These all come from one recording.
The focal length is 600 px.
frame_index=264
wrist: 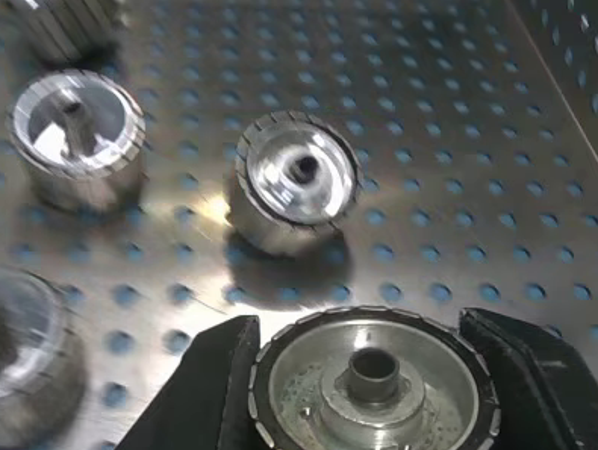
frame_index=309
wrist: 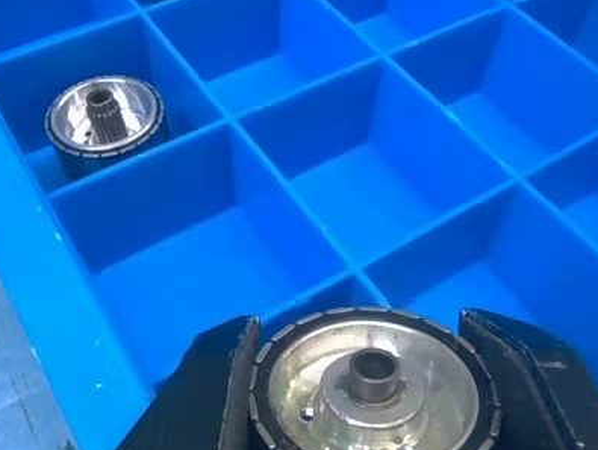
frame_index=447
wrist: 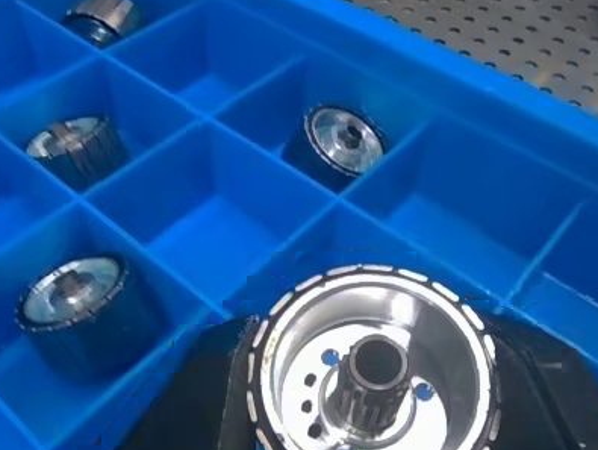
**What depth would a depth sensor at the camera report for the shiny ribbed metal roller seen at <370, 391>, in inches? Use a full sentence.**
The distance between the camera and the shiny ribbed metal roller seen at <370, 391> comes out to 3.2 inches.

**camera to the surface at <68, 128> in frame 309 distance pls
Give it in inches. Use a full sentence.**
The surface at <68, 128> in frame 309 is at a depth of 6.8 inches.

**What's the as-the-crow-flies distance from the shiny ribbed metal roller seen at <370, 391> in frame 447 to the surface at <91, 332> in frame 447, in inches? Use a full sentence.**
distance from the shiny ribbed metal roller seen at <370, 391> in frame 447 to the surface at <91, 332> in frame 447 is roughly 4.0 inches

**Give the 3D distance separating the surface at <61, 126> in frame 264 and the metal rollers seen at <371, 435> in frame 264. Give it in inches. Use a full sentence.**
Measured point to point, the surface at <61, 126> in frame 264 and the metal rollers seen at <371, 435> in frame 264 are 5.4 inches apart.

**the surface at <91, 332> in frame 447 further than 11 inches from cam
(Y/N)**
N

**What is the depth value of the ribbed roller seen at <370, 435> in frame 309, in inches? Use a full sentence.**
The estimated depth of the ribbed roller seen at <370, 435> in frame 309 from the camera is 2.9 inches.

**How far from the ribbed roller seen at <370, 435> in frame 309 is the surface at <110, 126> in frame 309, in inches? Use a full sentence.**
The segment joining the surface at <110, 126> in frame 309 and the ribbed roller seen at <370, 435> in frame 309 has a length of 5.1 inches.

